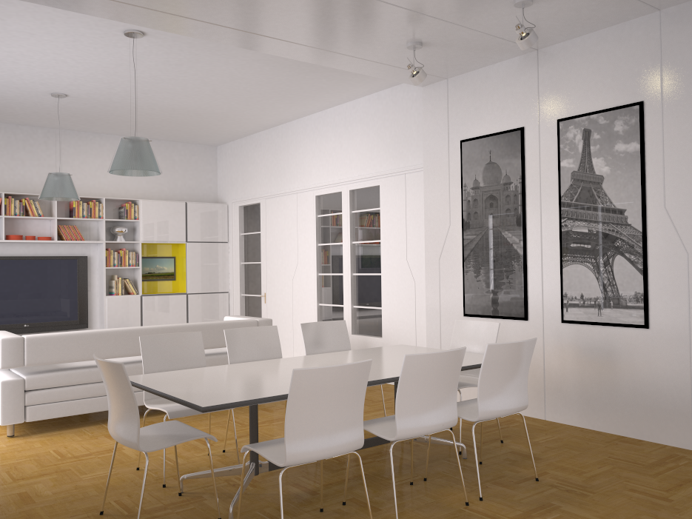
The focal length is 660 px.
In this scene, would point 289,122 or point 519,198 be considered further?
point 289,122

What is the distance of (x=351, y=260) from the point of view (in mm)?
8367

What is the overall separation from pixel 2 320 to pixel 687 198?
8550 mm

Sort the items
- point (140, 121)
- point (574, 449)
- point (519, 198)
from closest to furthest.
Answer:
point (574, 449)
point (519, 198)
point (140, 121)

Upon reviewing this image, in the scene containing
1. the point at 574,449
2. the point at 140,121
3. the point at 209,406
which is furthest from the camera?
the point at 140,121

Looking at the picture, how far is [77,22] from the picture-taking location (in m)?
5.58

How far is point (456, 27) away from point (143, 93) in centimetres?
420

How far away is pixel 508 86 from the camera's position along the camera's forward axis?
6145mm

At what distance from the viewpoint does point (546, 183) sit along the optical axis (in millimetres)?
5811

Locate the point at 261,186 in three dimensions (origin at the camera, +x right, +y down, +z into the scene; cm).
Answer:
(-130, -113, 1013)

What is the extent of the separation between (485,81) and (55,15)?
388cm

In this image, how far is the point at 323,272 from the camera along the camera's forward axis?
8915mm

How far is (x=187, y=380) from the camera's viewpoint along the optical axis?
402 cm

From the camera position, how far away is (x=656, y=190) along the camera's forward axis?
197 inches

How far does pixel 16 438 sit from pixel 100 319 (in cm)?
449

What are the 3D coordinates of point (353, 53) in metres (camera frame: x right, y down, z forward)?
(0.07, -1.86, 5.92)

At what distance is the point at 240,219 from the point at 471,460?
690cm

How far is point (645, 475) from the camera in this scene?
14.0ft

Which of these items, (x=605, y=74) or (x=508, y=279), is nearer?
(x=605, y=74)

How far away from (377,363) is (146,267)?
22.3 ft

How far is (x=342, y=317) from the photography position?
8575mm

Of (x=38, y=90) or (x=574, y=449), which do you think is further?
(x=38, y=90)

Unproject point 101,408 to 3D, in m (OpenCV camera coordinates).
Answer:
(-2.21, 1.35, 5.98)
